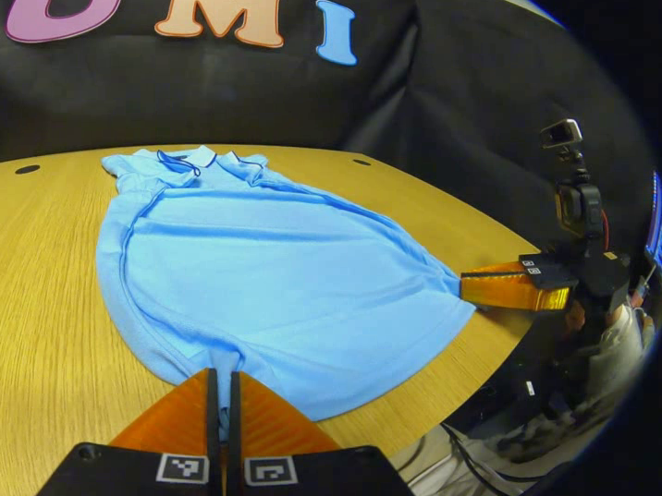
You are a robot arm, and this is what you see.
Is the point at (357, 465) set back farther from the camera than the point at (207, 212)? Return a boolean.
False

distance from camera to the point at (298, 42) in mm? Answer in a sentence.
The depth is 608 mm.

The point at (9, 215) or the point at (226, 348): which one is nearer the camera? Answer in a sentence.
The closer one is the point at (226, 348).

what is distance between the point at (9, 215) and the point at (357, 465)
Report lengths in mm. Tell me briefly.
Approximately 408 mm.

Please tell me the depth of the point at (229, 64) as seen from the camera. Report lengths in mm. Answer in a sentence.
I'd say 553 mm.

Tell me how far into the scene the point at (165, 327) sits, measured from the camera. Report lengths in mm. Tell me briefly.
Somewhere near 153 mm.

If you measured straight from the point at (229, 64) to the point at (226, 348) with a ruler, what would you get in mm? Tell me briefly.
Somewhere around 711 mm.

